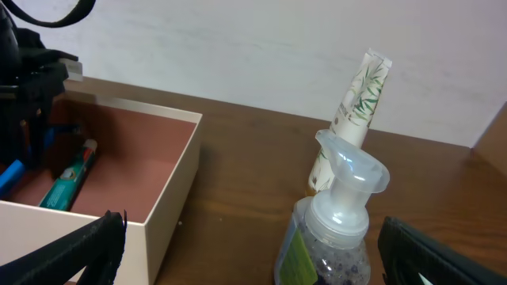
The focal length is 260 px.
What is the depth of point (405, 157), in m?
0.529
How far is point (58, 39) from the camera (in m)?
0.564
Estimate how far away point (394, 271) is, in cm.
8.6
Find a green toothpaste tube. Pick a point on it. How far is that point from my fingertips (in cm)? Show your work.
Where the fingertips would meet: pixel (250, 235), depth: about 9.5 cm
Green toothpaste tube: pixel (59, 198), depth: about 27.9 cm
Ahead = object depth - fingertip depth = 27.9 - 9.5 = 18.4 cm
Right of the fingertips: about -21.0 cm
Down from the fingertips: about 2.8 cm
Total distance = sqrt(ahead^2 + right^2 + down^2) = sqrt(18.4^2 + (-21.0)^2 + 2.8^2) = 28.1 cm
